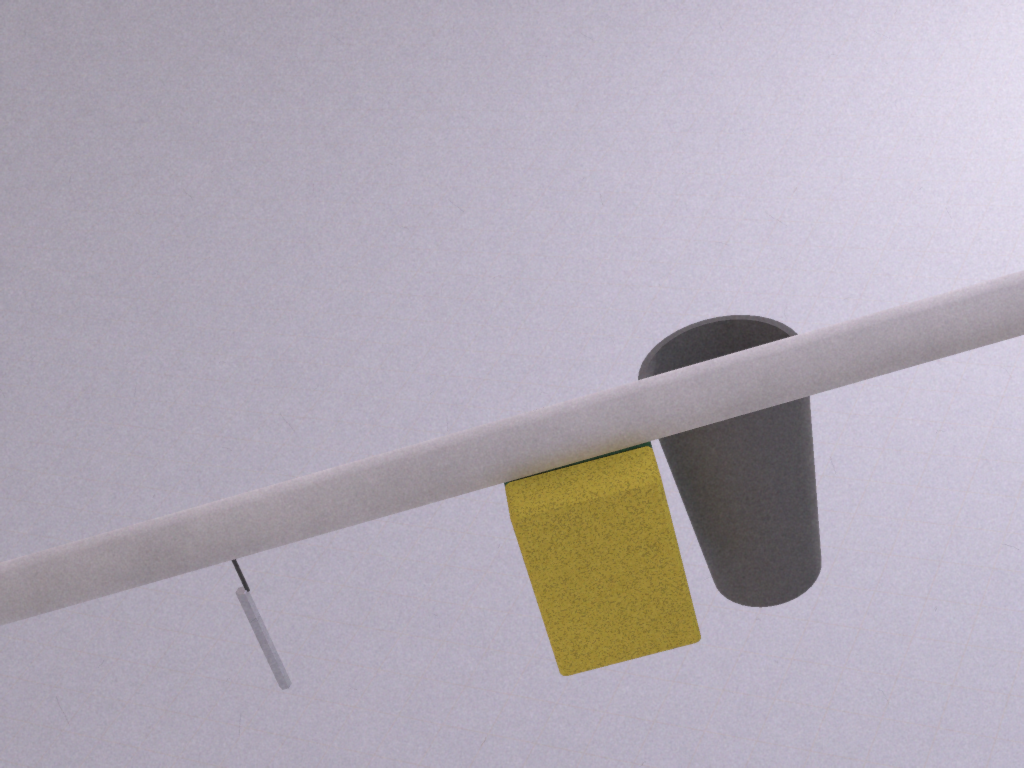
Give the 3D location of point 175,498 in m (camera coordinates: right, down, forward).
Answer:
(-0.257, 0.087, 1.375)

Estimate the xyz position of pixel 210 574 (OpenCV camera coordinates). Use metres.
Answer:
(-0.216, 0.137, 1.293)

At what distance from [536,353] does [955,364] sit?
324 mm

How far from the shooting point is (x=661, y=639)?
0.700 metres

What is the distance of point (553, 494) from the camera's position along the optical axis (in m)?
0.660

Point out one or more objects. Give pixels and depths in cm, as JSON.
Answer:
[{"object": "cup", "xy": [746, 474], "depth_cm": 68.8}]

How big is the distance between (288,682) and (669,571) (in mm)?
162

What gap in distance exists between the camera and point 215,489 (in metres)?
1.372

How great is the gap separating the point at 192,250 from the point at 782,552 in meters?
1.054

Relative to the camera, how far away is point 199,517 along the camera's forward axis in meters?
0.667

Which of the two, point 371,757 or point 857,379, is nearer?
point 857,379

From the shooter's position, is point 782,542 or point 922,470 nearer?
point 782,542

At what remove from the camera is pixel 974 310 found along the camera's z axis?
654 mm

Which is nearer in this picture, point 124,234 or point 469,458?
point 469,458

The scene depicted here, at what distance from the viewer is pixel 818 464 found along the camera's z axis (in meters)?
1.225

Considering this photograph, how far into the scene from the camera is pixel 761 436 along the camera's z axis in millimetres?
677

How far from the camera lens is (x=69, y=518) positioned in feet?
4.555

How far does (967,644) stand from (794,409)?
1.454 ft
